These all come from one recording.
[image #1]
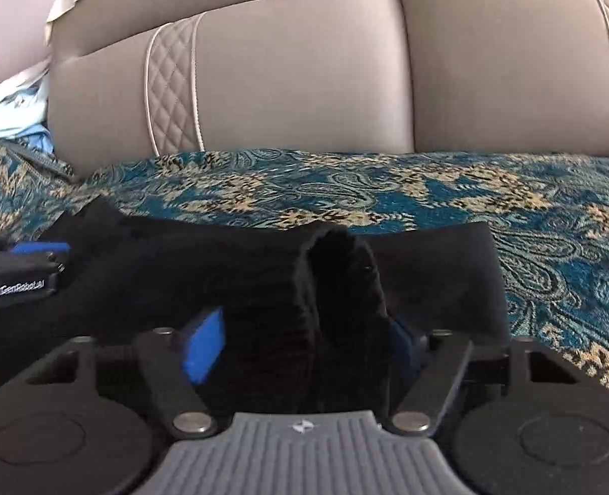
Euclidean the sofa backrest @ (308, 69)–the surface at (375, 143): 123 millimeters
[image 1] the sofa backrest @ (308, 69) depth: 425 millimeters
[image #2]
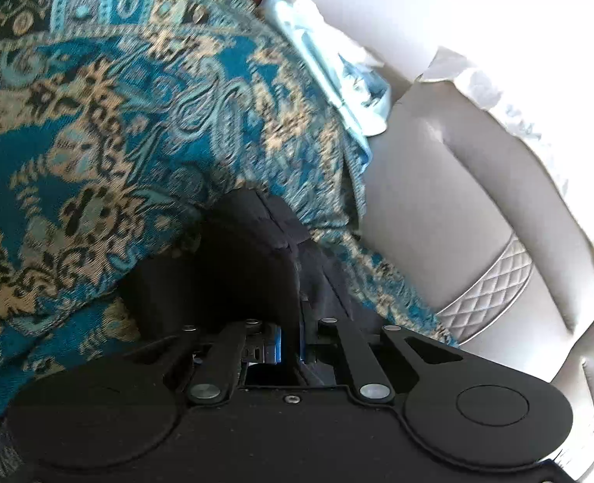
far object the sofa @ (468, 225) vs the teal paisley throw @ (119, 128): the sofa
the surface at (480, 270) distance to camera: 407 millimeters
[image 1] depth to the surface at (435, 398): 65 millimeters
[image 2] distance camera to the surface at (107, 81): 106 millimeters
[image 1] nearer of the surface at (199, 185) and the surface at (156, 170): the surface at (199, 185)
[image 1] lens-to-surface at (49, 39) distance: 544 millimeters
